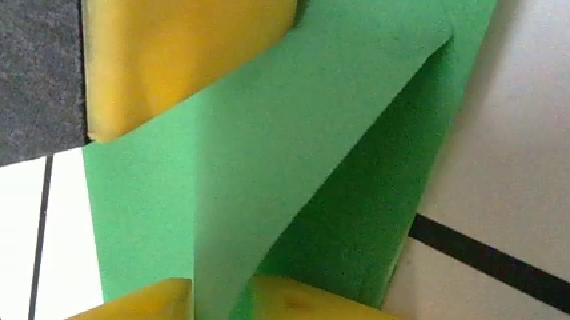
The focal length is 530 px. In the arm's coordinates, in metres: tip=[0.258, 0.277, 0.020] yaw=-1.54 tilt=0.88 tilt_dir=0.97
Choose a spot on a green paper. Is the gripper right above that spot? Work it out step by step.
Green paper: at (212, 178)
Going straight down, the gripper lands at: (244, 295)
Offset right in the image ≈ -0.009 m
Offset up in the image ≈ 0.021 m
Image right, in the arm's axes = (cos(yaw), sin(yaw)) = (cos(-1.54), sin(-1.54)) = (0.031, -1.000)
Image up, in the arm's axes = (-sin(yaw), cos(yaw)) = (1.000, 0.031)
Move = offset right × image right + offset up × image up = -0.009 × (0.031, -1.000) + 0.021 × (1.000, 0.031) = (0.021, 0.010) m
New position = tip + move = (0.258, 0.277) + (0.021, 0.010) = (0.279, 0.287) m
Distance to move = √(0.021² + 0.010²) = 0.023 m
Lined up (within 0.02 m)? 0.023 ≥ 0.02, so no
